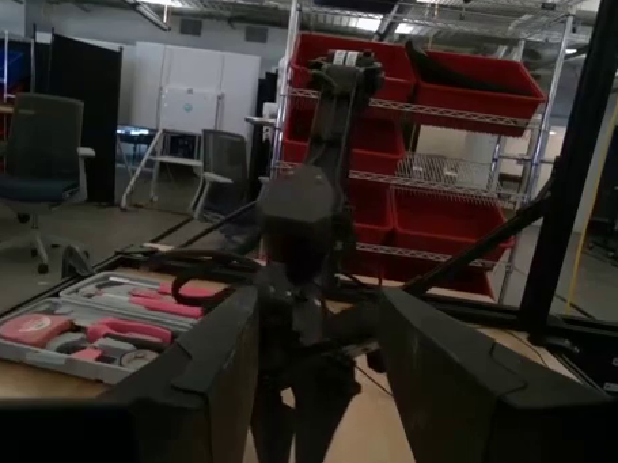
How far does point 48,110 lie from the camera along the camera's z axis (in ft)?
9.185

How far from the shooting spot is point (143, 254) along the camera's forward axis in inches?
31.67

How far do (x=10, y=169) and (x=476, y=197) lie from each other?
2.844 m

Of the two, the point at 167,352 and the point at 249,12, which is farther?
the point at 249,12

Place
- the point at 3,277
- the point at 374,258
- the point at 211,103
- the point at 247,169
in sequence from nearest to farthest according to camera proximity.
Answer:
the point at 374,258 → the point at 3,277 → the point at 247,169 → the point at 211,103

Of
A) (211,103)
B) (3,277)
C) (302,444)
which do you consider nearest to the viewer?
(302,444)

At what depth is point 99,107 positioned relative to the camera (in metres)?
3.500

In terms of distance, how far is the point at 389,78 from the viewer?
1.818 metres

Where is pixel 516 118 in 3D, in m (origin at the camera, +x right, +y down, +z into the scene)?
(0.878, -0.478, 1.914)

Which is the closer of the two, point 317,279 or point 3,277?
point 317,279

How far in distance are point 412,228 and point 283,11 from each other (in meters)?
3.569

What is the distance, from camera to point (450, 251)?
6.288 ft

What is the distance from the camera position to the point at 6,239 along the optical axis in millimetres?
2965

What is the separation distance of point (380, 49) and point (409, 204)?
69.8 centimetres

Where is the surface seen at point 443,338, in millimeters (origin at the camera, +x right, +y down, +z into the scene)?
(24, 19, 79)

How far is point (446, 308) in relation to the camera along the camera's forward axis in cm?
77.9

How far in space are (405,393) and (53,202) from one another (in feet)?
10.106

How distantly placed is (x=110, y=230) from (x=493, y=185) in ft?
8.985

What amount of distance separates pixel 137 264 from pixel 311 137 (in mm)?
446

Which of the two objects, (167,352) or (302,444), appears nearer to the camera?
(167,352)

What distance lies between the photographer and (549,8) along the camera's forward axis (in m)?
3.166

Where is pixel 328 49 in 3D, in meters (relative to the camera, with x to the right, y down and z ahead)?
(0.081, -0.800, 1.940)

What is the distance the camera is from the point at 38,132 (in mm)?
2799
